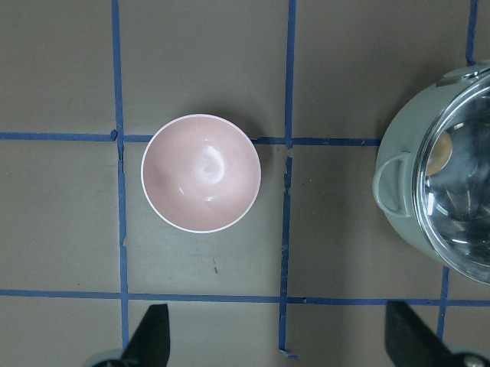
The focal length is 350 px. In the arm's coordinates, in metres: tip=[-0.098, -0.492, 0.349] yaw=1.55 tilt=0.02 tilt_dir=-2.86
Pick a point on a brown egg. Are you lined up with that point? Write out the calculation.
Brown egg: at (441, 152)
Spot straight below the gripper: (259, 202)
Offset right in the image ≈ 0.219 m
Offset up in the image ≈ 0.069 m
Image right, in the arm's axes = (cos(yaw), sin(yaw)) = (cos(1.55), sin(1.55)) = (0.021, 1.000)
Image up, in the arm's axes = (-sin(yaw), cos(yaw)) = (-1.000, 0.021)
Move = offset right × image right + offset up × image up = 0.219 × (0.021, 1.000) + 0.069 × (-1.000, 0.021) = (-0.064, 0.220) m
Target = tip + move = (-0.098, -0.492) + (-0.064, 0.220) = (-0.162, -0.272) m
Length of the move = √((-0.064)² + 0.220²) = 0.229 m
Lined up (within 0.02 m)? 0.229 ≥ 0.02, so no
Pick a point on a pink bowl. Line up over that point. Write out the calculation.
Pink bowl: at (201, 164)
Spot straight below the gripper: (259, 202)
Offset right in the image ≈ -0.080 m
Offset up in the image ≈ 0.056 m
Image right, in the arm's axes = (cos(yaw), sin(yaw)) = (cos(1.55), sin(1.55)) = (0.021, 1.000)
Image up, in the arm's axes = (-sin(yaw), cos(yaw)) = (-1.000, 0.021)
Move = offset right × image right + offset up × image up = -0.080 × (0.021, 1.000) + 0.056 × (-1.000, 0.021) = (-0.058, -0.079) m
Target = tip + move = (-0.098, -0.492) + (-0.058, -0.079) = (-0.156, -0.571) m
Length of the move = √((-0.058)² + (-0.079)²) = 0.098 m
Lined up to begin with (within 0.02 m)? 0.098 ≥ 0.02, so no
